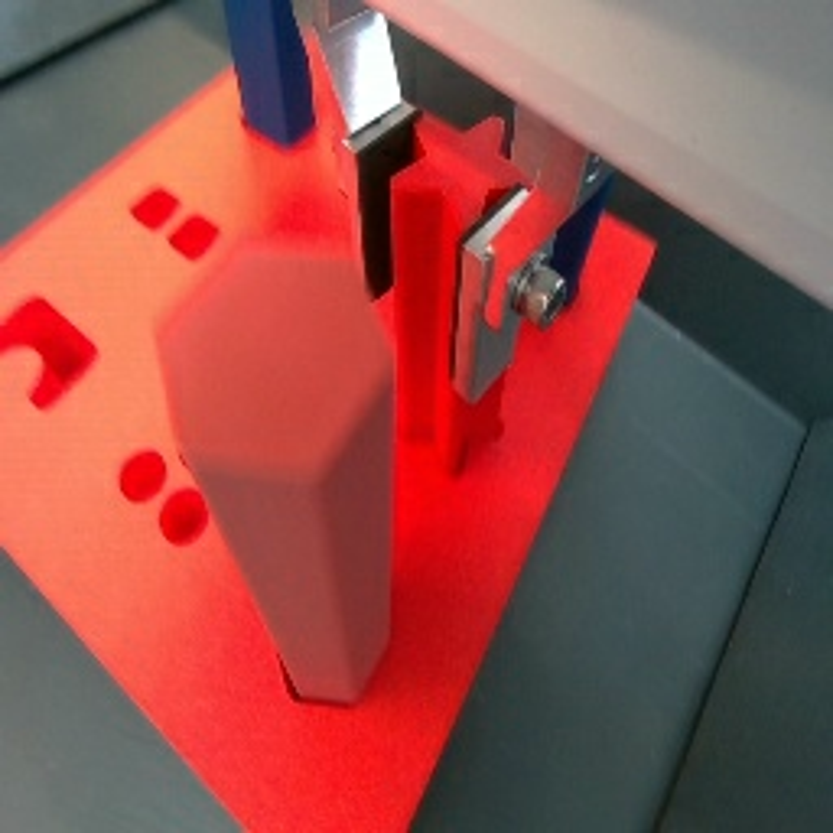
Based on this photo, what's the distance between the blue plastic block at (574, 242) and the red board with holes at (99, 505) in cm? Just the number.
18.1
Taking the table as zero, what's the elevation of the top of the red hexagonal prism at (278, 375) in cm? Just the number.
15.0
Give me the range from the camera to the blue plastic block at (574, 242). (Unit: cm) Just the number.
19.1
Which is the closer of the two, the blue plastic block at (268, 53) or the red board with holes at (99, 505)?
red board with holes
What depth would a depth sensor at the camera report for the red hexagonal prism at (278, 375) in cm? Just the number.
6.6
